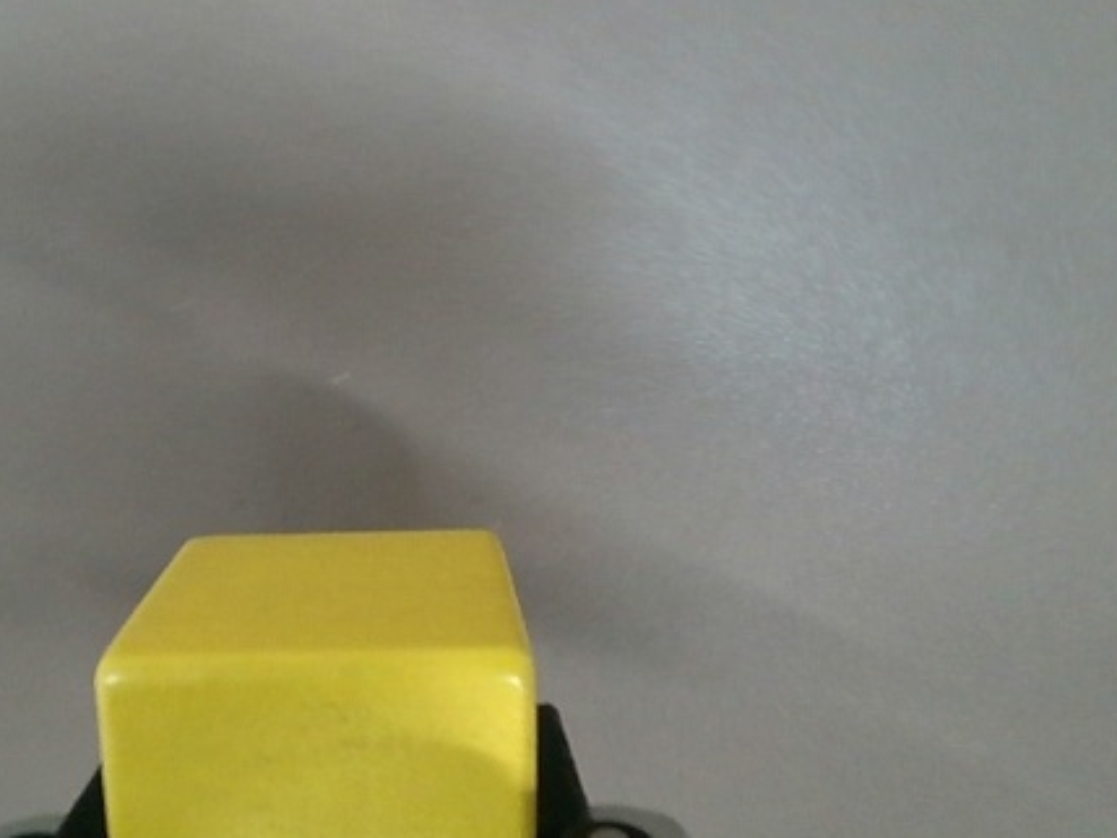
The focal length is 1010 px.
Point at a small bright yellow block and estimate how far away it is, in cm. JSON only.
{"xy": [318, 698], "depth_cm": 11.2}
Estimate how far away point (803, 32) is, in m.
0.20
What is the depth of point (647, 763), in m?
0.23
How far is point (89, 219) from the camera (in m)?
0.22
